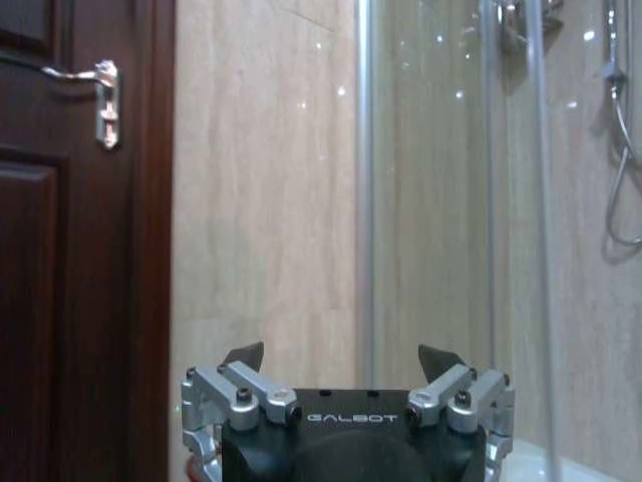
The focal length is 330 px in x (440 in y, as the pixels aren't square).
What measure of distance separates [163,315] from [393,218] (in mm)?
660

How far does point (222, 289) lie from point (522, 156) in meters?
1.288

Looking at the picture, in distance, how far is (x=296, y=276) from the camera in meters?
0.845

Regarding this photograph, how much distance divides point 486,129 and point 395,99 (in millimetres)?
469

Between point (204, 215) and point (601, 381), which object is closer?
point (204, 215)

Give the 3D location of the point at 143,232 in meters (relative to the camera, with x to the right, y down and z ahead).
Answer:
(-0.373, -0.016, 0.670)

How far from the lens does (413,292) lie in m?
1.026

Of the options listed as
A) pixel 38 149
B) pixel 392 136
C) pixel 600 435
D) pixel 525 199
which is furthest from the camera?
pixel 525 199

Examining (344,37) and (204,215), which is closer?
(204,215)

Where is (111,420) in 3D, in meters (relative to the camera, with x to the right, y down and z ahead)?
(-0.476, 0.296, 0.723)

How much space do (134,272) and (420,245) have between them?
0.805 metres

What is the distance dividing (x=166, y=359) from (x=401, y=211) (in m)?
0.714

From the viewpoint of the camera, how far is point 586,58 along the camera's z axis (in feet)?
4.012

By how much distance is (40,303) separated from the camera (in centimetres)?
66.9

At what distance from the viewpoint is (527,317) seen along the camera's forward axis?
1.334 metres

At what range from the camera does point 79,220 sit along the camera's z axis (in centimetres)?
70.5

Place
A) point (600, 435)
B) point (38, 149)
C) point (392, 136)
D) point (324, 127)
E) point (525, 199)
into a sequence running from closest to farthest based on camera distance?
1. point (38, 149)
2. point (324, 127)
3. point (392, 136)
4. point (600, 435)
5. point (525, 199)

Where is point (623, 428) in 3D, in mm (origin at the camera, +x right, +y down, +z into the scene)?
(995, 465, 1093)

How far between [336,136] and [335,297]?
1.109 feet

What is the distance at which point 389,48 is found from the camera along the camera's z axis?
1.019 meters

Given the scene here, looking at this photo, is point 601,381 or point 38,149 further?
point 601,381

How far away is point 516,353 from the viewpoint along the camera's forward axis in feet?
4.347

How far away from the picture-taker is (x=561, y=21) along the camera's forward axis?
129.7cm
